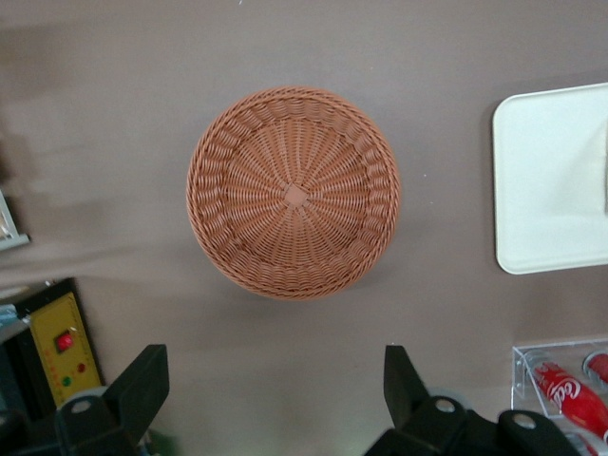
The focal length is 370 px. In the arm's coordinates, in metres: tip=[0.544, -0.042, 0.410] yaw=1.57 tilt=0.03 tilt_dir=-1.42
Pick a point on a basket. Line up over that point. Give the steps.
Basket: at (295, 196)
Spot straight below the gripper: (305, 222)
Error right in the image ≈ -0.013 m
Error up in the image ≈ 0.040 m
Image right, in the arm's axes = (cos(yaw), sin(yaw)) = (cos(1.57), sin(1.57)) = (0.001, 1.000)
Image up, in the arm's axes = (-sin(yaw), cos(yaw)) = (-1.000, 0.001)
Move = error right * image right + error up * image up = -0.013 * (0.001, 1.000) + 0.040 * (-1.000, 0.001) = (-0.040, -0.013) m
Target = tip + move = (0.544, -0.042) + (-0.040, -0.013) = (0.504, -0.055) m
Distance to move = sqrt((-0.040)^2 + (-0.013)^2) = 0.042 m
Lined up before moving (within 0.02 m)? 0.042 >= 0.02, so no
